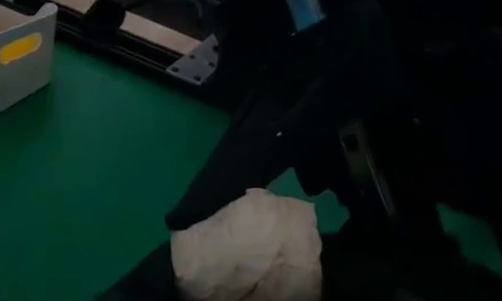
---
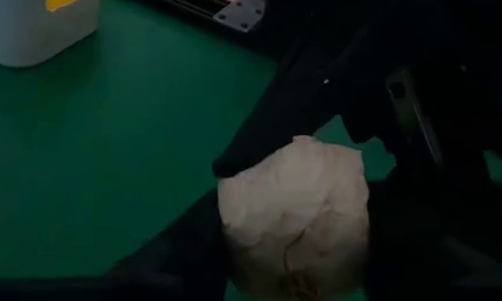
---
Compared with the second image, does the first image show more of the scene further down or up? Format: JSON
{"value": "up"}
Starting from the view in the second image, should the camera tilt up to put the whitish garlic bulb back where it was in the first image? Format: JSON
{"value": "yes"}
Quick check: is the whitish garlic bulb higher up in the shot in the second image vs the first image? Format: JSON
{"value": "yes"}
